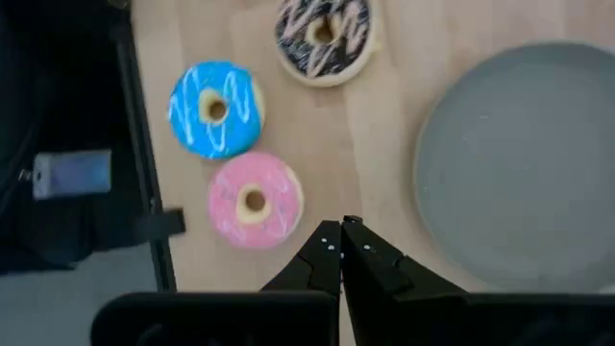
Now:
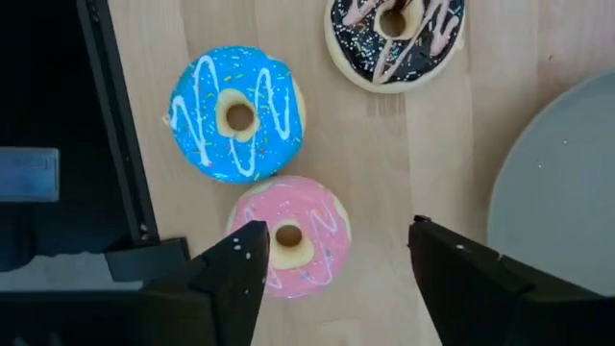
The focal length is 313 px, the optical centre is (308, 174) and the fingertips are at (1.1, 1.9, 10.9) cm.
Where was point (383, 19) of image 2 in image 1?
[320, 34]
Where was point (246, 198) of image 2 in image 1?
[221, 170]
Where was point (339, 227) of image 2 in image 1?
[289, 188]
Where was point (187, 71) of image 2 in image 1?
[180, 79]
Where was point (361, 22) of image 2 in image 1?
[295, 35]
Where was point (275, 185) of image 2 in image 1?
[240, 157]
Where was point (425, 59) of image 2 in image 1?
[344, 55]
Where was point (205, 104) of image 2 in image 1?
[190, 100]
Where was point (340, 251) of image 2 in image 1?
[291, 208]
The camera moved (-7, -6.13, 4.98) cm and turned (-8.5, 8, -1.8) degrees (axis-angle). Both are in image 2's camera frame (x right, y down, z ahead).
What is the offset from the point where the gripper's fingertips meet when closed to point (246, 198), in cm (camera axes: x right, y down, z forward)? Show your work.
In image 1: (221, 170)
Lens distortion: small
With the camera's turn undone = (221, 170) rotated by (8.5, -8, 1.8) degrees = (171, 118)
Parallax in y = 118 − 198 = -80 px
Pixels from centre = 118 − 174 = -56 px
Depth = (focal length × move down − pixels from centre × move ahead) ÷ parallax = (313 × (-6.13) − (-56) × 4.98) ÷ (-80) = (-1918.69 − (-278.88)) ÷ (-80) = -1639.81 ÷ (-80) = 20.5 cm
Right of the camera = (x − centre x) × depth ÷ focal length = (246 − 308) × 20.5 ÷ 313 = -4.1 cm
Down from the camera = (y − centre y) × depth ÷ focal length = (198 − 174) × 20.5 ÷ 313 = 1.6 cm
Offset = (right, down, depth) − fingertips = (-4.1, 1.6, 20.5) − (1.1, 1.9, 10.9) = (-5.2, -0.3, 9.6) cm
Is that point where the fingertips would close? no
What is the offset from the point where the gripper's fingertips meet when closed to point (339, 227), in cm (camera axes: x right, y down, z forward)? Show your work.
In image 1: (289, 188)
Lens distortion: small
With the camera's turn undone = (289, 188) rotated by (8.5, -8, 1.8) degrees = (245, 140)
Parallax in x = 245 − 339 = -94 px
Pixels from centre = 245 − 308 = -63 px
Depth = (focal length × move right − pixels from centre × move ahead) ÷ parallax = (313 × (-7) − (-63) × 4.98) ÷ (-94) = (-2191 − (-313.74)) ÷ (-94) = -1877.26 ÷ (-94) = 20.0 cm
Right of the camera = (x − centre x) × depth ÷ focal length = (339 − 308) × 20.0 ÷ 313 = 2.0 cm
Down from the camera = (y − centre y) × depth ÷ focal length = (227 − 174) × 20.0 ÷ 313 = 3.4 cm
Offset = (right, down, depth) − fingertips = (2.0, 3.4, 20.0) − (1.1, 1.9, 10.9) = (0.9, 1.5, 9.1) cm
Is that point where the fingertips would close? no
